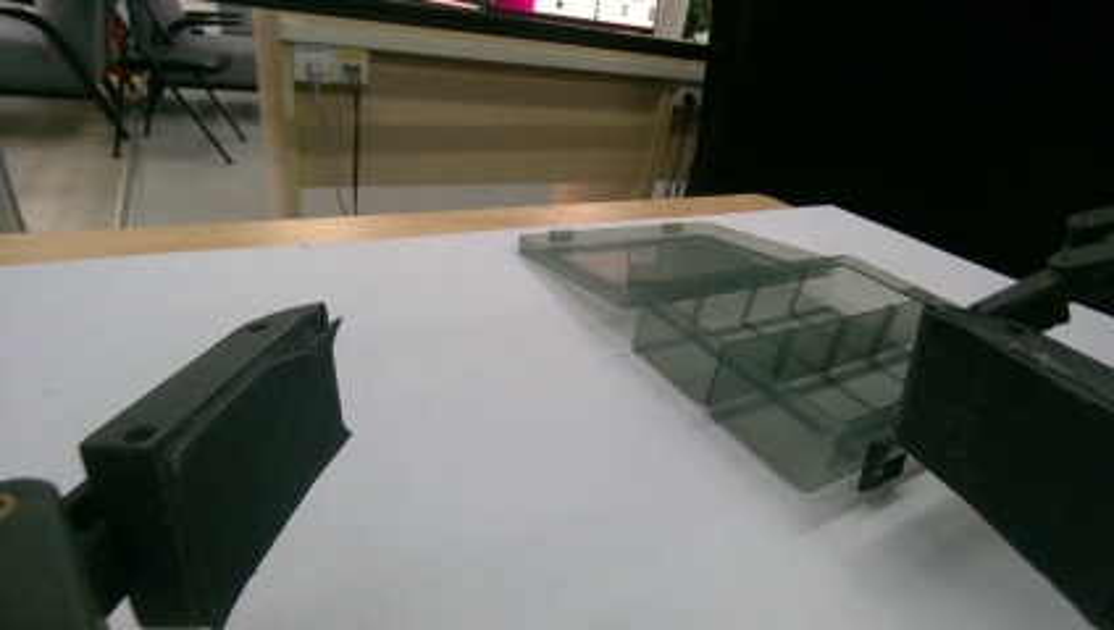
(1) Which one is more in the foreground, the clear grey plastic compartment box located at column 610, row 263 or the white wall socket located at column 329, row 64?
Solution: the clear grey plastic compartment box
